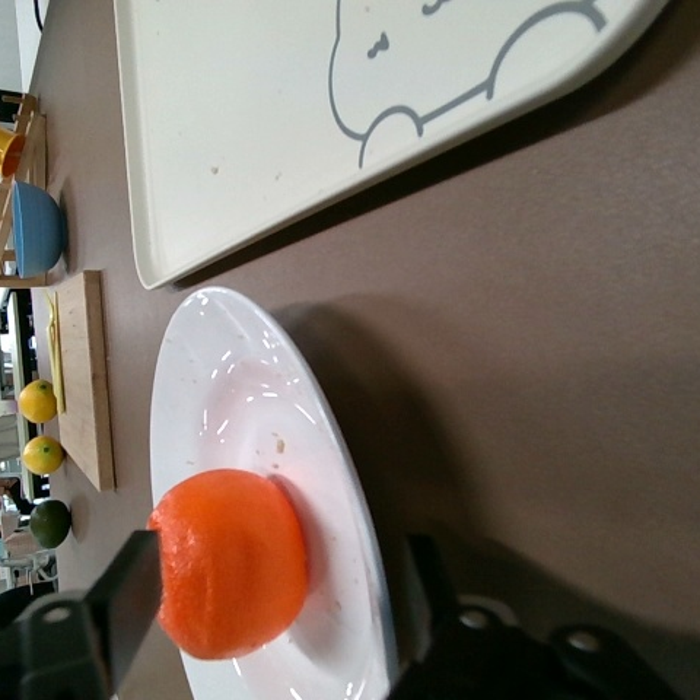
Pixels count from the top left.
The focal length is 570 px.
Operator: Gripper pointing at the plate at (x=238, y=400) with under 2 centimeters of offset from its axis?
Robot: no
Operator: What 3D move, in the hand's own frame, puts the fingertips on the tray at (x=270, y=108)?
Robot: left by 1.0 centimeters, up by 15.3 centimeters and forward by 9.3 centimeters
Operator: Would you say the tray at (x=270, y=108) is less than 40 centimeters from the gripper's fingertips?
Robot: yes
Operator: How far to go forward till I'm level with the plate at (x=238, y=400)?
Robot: approx. 10.8 centimeters
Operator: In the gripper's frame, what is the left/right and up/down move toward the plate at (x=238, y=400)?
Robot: left by 2.8 centimeters and up by 2.5 centimeters
